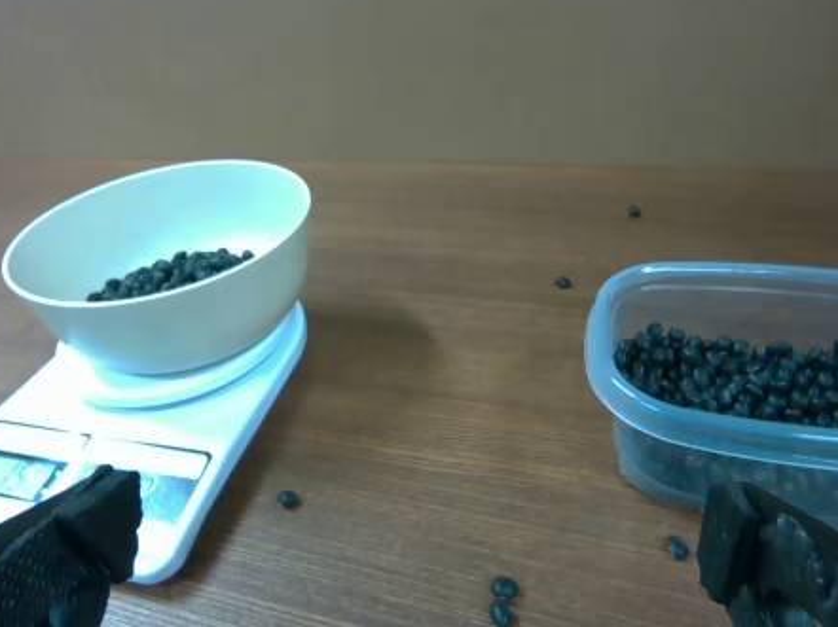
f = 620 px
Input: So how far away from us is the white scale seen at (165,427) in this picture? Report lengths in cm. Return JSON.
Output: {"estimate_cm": 32.3}
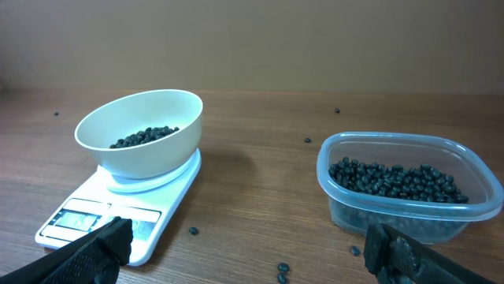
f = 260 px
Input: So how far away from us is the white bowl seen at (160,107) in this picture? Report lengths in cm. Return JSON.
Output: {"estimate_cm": 41.9}
